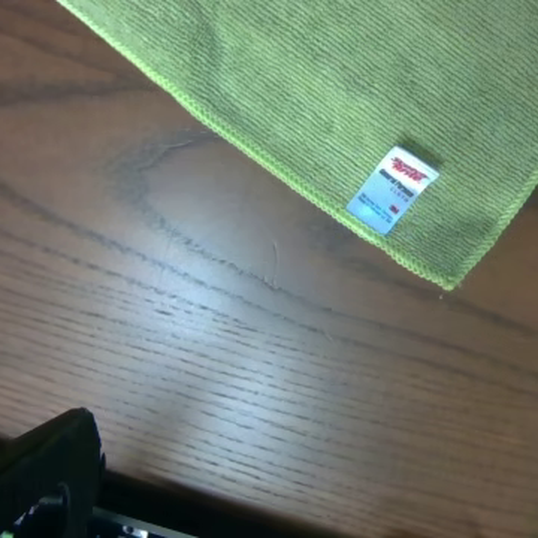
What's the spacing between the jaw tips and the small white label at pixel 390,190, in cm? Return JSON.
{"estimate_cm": 13.3}
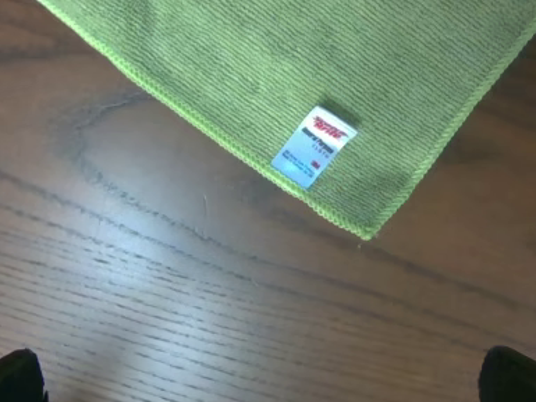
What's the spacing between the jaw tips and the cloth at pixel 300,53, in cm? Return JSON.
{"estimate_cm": 15.0}
